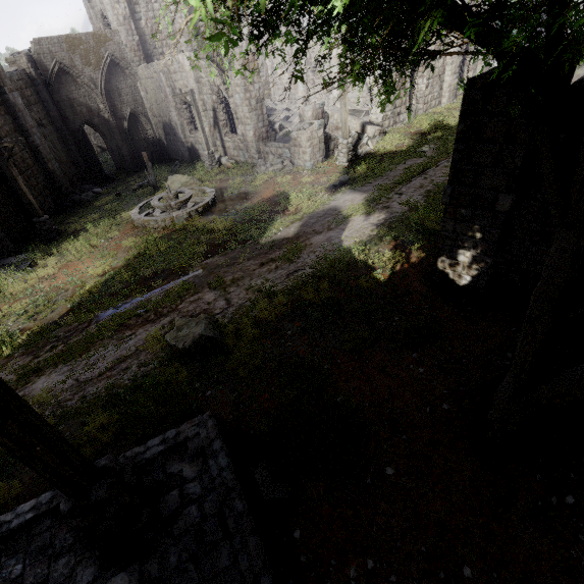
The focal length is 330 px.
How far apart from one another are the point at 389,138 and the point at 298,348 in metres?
16.1

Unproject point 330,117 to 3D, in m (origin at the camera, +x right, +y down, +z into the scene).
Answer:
(2.67, -11.87, 22.59)

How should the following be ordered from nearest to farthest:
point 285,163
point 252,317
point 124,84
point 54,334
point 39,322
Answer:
1. point 252,317
2. point 54,334
3. point 39,322
4. point 285,163
5. point 124,84

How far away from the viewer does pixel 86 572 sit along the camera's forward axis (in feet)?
13.8

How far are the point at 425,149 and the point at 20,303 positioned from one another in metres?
19.4

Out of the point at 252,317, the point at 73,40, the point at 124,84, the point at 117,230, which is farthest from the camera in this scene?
the point at 124,84

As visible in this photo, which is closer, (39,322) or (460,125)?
(460,125)

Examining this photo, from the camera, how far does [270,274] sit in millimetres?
10366

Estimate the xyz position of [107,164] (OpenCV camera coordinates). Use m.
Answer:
(-19.85, -13.68, 35.43)

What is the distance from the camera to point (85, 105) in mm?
26190

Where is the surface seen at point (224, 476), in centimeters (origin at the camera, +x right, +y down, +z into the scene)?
(-101, 279, 485)

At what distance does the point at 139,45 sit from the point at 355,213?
27.2m

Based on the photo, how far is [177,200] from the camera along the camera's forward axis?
51.6 feet

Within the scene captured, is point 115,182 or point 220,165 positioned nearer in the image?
point 220,165

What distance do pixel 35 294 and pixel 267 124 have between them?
1577 cm

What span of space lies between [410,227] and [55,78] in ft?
93.7

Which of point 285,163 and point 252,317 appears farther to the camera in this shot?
point 285,163

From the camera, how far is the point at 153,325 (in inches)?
367

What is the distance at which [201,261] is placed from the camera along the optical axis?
11941 millimetres

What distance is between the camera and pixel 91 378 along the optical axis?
7994 millimetres

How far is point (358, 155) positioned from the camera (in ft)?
61.1

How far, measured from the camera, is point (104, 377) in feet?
26.1

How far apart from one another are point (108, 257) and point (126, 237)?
1.87 metres
